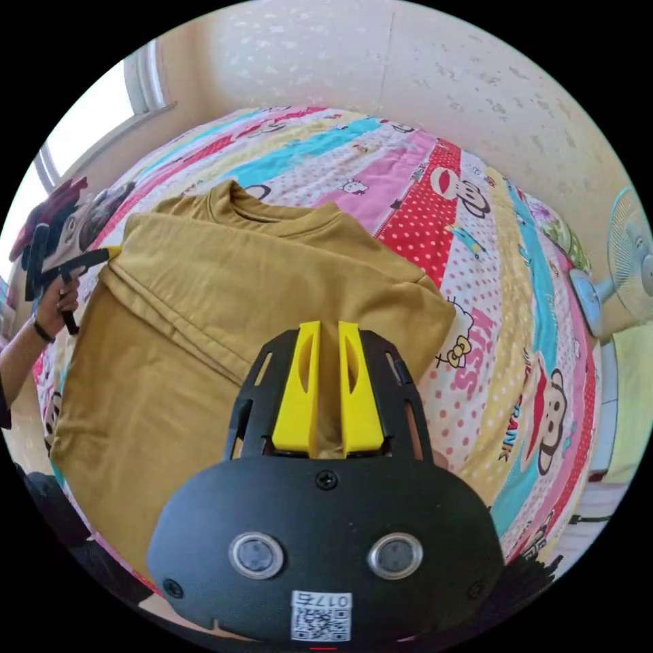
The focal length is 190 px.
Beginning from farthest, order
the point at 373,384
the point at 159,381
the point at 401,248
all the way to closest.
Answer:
1. the point at 401,248
2. the point at 159,381
3. the point at 373,384

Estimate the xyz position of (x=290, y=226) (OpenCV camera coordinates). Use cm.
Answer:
(-4.6, -12.9, 20.7)

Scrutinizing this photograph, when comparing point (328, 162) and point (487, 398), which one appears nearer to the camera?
point (487, 398)

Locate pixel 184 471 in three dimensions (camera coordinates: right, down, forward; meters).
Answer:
(-0.135, 0.130, 0.121)

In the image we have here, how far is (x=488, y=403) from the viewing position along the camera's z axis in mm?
157

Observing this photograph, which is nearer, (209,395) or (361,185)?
(209,395)

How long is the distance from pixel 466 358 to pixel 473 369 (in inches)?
0.60

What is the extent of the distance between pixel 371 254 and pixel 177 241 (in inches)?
9.66

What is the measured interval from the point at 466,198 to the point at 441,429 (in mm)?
476

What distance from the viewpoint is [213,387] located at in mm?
150

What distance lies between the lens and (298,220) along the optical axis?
0.21 m

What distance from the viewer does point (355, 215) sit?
23.8cm

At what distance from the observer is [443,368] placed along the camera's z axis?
0.554ft

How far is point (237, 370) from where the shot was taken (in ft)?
0.49

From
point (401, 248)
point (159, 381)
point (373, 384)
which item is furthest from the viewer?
point (401, 248)

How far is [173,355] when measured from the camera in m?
0.16

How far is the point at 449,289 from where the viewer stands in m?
0.20

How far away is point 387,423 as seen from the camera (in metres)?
0.07

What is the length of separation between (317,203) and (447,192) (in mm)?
304

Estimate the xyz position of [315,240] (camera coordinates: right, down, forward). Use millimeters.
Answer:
(-14, -106, 201)

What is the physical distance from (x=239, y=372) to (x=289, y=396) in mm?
94

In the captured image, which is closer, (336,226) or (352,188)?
(336,226)
